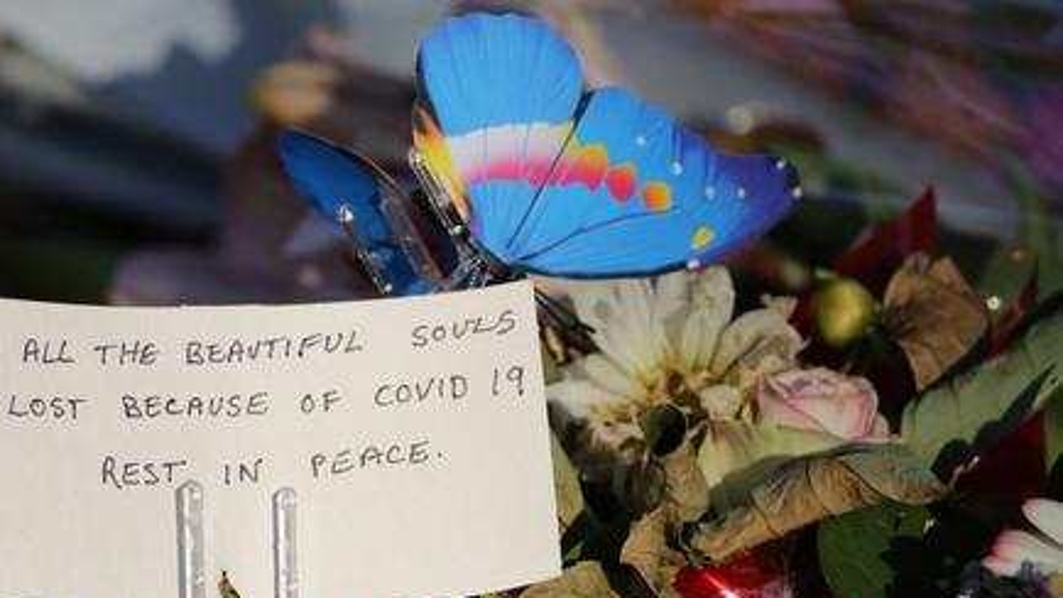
Input: From the camera, how far is the handwritten note located at x=238, y=430? [inches] Just the number.
Output: 24.2
Input: Distance of the white flower located at x=664, y=359 from the lens? [inches] Just the number.
Output: 27.0
Input: What's the distance between the handwritten note located at x=238, y=430 and the white flower located at x=664, y=359? [inches] Just the number.
Output: 4.8
